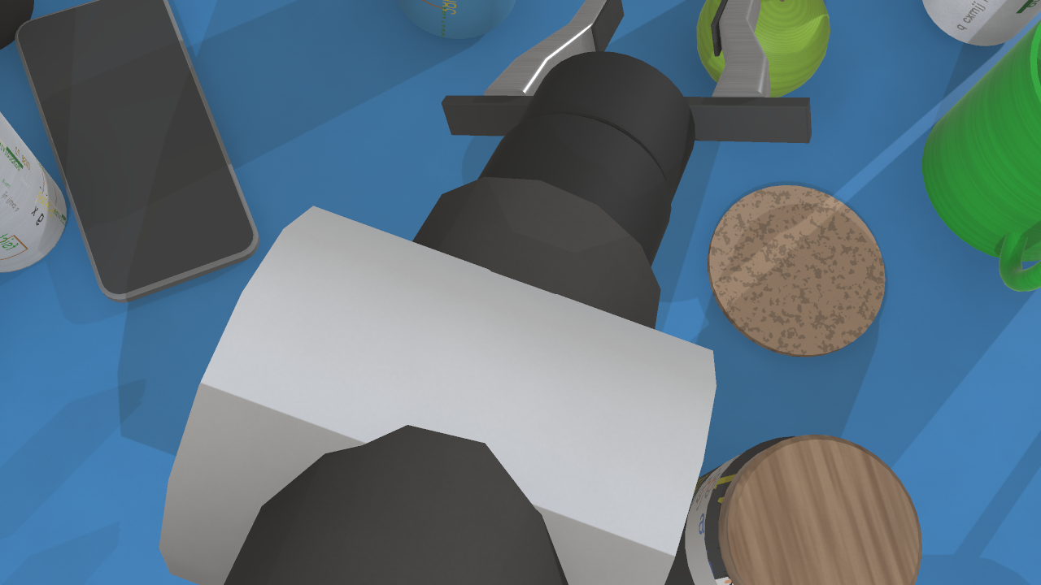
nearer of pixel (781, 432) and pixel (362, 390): pixel (362, 390)
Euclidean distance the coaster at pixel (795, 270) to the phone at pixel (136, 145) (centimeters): 31.9
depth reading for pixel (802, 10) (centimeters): 50.0
